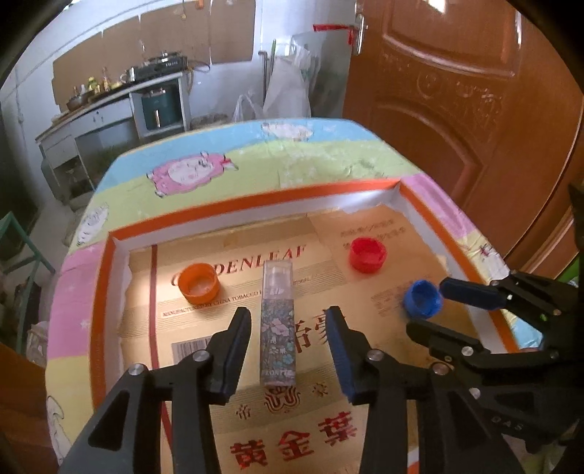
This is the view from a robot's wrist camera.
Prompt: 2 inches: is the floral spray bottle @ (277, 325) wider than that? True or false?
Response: False.

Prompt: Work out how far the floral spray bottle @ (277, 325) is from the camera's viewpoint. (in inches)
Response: About 4.8 inches.

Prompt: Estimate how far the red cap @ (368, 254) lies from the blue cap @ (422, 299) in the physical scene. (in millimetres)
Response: About 59 millimetres.

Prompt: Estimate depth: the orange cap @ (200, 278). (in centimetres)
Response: About 15.9 centimetres.

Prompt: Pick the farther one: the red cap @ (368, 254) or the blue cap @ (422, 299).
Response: The red cap.

